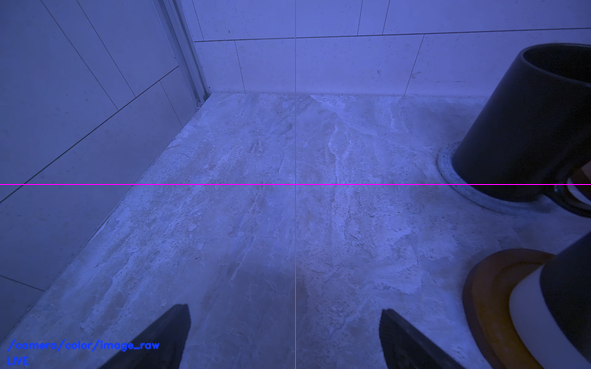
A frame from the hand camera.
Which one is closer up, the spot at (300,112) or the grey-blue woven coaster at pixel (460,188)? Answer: It's the grey-blue woven coaster at pixel (460,188).
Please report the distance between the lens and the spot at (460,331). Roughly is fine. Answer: Close to 15 centimetres.
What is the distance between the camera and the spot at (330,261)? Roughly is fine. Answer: Close to 18 centimetres.
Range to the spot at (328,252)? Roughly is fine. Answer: The camera is 19 centimetres from the spot at (328,252).
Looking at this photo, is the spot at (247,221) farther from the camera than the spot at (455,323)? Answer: yes
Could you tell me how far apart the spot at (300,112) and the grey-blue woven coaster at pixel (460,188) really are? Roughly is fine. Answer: Approximately 24 centimetres.
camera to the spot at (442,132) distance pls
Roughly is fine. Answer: Depth: 28 centimetres.
